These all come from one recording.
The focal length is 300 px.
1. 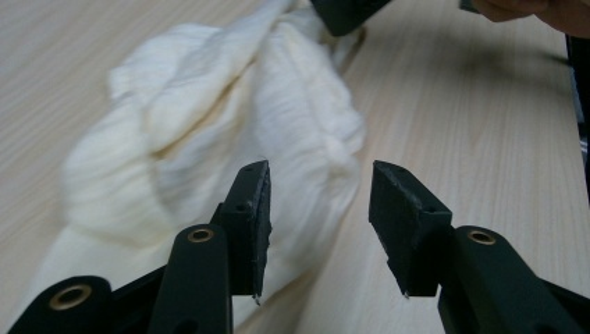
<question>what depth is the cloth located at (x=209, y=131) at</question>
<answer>Roughly 17.4 centimetres from the viewpoint.</answer>
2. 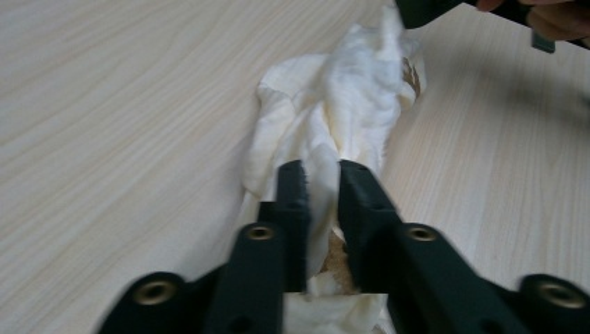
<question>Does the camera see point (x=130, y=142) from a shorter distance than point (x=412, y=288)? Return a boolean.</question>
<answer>false</answer>
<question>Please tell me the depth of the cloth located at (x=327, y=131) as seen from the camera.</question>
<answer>14.2 centimetres.</answer>
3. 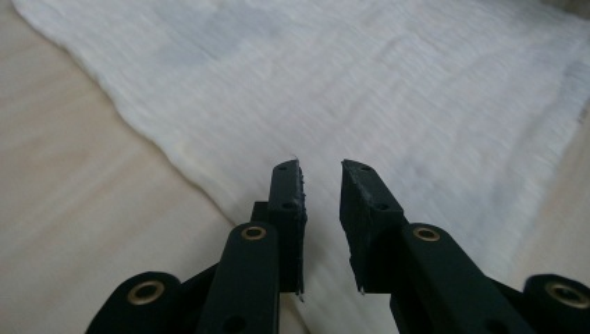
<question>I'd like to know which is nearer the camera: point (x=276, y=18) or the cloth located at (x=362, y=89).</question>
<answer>Pretty sure it's the cloth located at (x=362, y=89).</answer>
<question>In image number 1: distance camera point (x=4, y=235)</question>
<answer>It's roughly 13.4 centimetres from the lens.</answer>
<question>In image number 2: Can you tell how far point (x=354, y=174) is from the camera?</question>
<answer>Maybe 9.6 centimetres.</answer>
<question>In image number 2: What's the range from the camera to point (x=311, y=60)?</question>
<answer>It's about 22.5 centimetres away.</answer>
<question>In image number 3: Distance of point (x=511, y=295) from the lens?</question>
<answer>Roughly 6.1 centimetres.</answer>
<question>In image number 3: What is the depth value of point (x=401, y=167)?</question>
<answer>I'd estimate 14.7 centimetres.</answer>
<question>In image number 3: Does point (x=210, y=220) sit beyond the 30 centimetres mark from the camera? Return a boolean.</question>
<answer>false</answer>
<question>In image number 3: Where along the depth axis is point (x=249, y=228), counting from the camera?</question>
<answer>Around 7.3 centimetres.</answer>
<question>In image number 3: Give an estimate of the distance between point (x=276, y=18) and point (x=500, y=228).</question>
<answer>They're about 17.5 centimetres apart.</answer>
